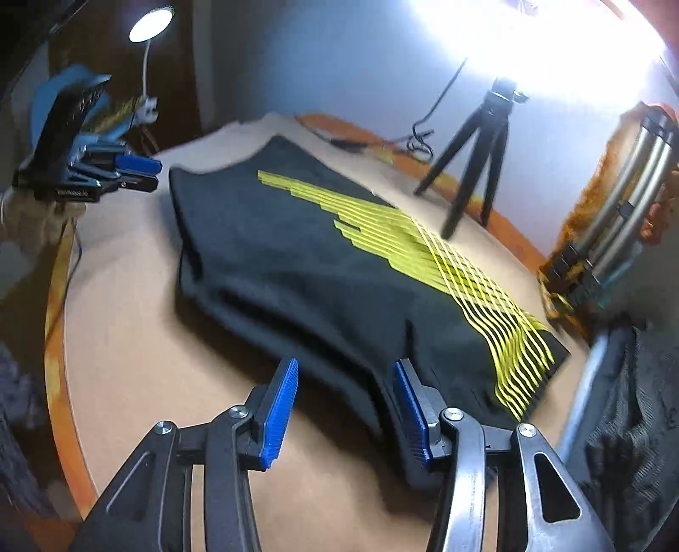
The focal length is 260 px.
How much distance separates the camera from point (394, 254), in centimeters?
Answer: 25.1 centimeters
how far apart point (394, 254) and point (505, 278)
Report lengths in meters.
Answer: 0.141 meters
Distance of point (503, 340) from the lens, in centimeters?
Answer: 19.1 centimeters
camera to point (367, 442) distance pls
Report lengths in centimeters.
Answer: 15.9 centimeters
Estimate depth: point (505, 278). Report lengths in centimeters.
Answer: 26.1 centimeters
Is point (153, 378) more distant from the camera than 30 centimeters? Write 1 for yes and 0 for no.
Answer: 0
